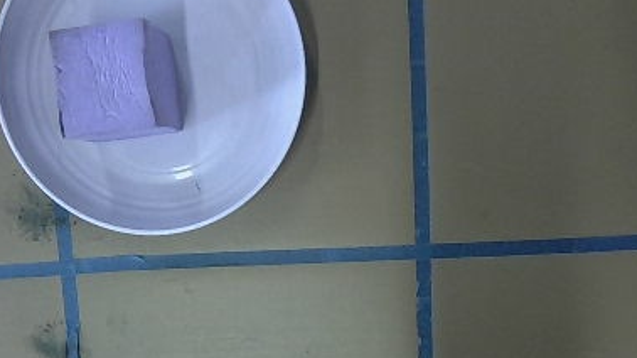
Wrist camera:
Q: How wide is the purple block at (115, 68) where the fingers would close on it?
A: Measured across, the purple block at (115, 68) comes to 7.4 centimeters.
